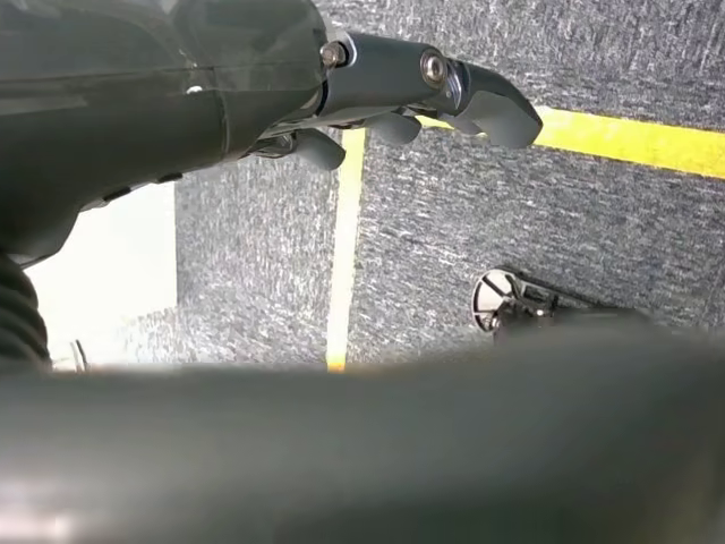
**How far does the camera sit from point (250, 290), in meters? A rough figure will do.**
0.77 meters

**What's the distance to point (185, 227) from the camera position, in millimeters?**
820 millimeters

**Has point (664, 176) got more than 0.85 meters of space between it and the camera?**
nope

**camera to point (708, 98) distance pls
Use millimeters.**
393 millimeters

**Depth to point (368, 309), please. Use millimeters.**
654 millimeters

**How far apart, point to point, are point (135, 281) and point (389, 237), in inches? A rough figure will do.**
22 inches

